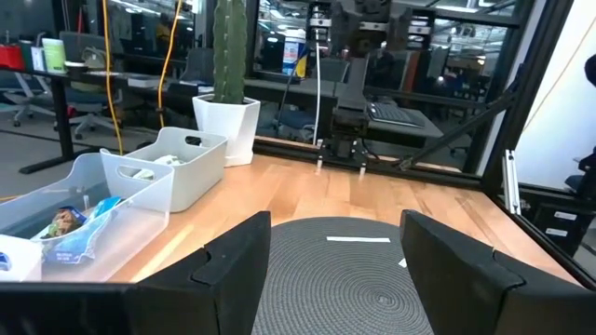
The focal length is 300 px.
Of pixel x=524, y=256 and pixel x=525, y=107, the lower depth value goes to pixel x=524, y=256.
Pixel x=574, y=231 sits 734 millimeters from the camera.
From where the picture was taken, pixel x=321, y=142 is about 931 millimeters away.
